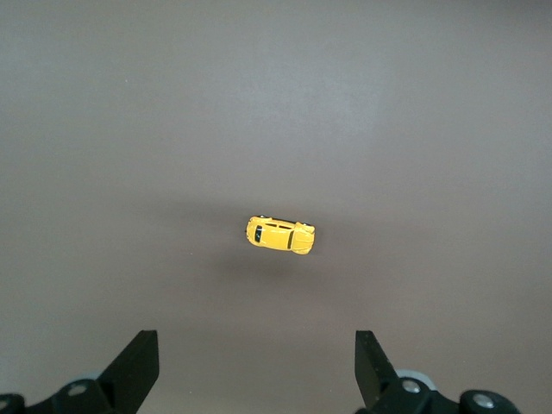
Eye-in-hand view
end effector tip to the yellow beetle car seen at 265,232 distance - 0.340 metres
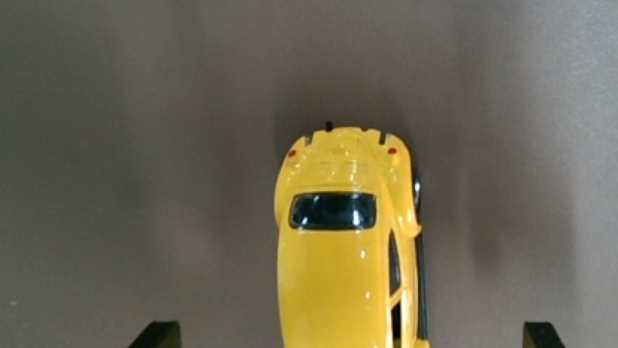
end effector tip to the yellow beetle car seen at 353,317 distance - 0.004 metres
